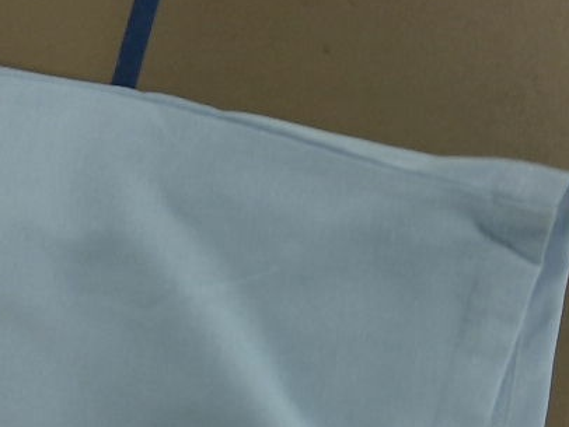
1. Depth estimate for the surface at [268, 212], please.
24.8 centimeters.
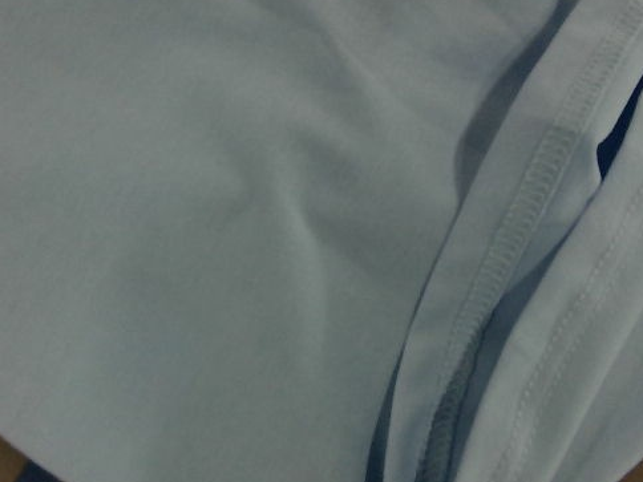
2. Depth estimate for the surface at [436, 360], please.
17.1 centimeters.
